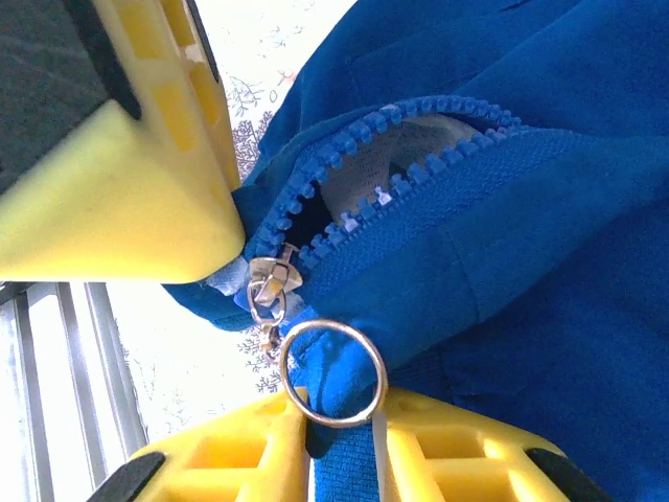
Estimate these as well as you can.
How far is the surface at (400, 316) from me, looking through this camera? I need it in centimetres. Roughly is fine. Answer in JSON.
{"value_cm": 7}
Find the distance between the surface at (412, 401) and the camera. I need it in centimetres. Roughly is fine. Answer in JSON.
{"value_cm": 8}
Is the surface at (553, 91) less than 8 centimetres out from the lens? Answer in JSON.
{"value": false}
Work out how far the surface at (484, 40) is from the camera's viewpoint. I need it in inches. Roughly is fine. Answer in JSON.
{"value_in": 6}
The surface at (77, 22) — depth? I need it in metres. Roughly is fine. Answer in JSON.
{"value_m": 0.04}
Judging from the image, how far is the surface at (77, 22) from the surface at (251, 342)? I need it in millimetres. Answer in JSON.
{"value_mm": 157}
